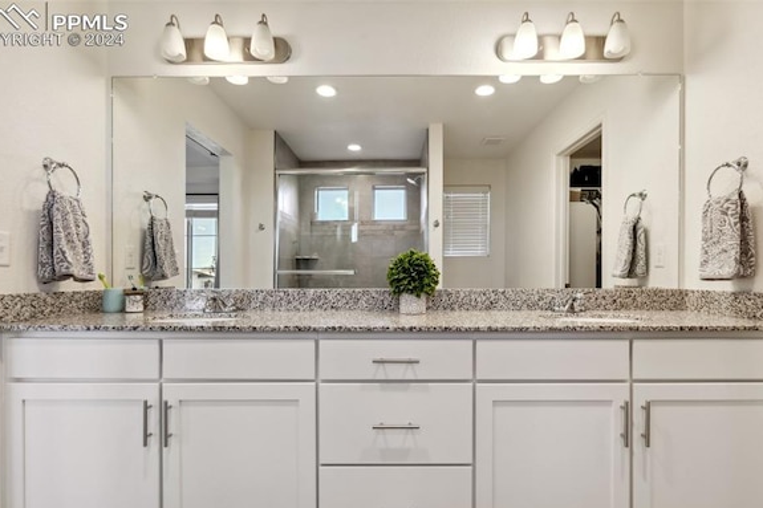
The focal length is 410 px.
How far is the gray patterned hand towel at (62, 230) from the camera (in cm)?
152.1
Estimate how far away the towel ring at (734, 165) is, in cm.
157.0
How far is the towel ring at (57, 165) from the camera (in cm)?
158.1
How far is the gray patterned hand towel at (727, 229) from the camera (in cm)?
150.8
